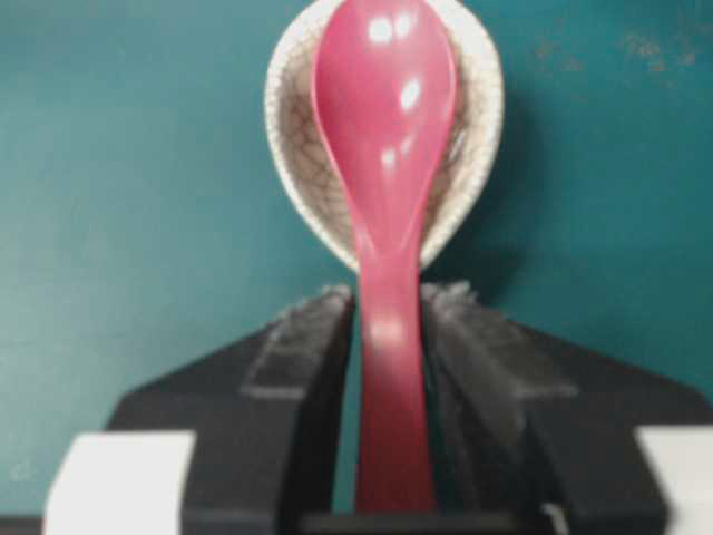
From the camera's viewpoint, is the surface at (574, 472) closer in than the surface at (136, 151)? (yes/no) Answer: yes
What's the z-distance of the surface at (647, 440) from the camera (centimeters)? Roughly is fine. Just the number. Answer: 8
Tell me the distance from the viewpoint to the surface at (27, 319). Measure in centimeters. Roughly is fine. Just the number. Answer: 20
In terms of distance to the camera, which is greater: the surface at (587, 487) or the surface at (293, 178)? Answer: surface at (293, 178)
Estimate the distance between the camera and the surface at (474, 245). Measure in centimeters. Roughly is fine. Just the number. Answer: 20
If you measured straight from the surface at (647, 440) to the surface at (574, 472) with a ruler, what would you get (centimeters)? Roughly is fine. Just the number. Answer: 1
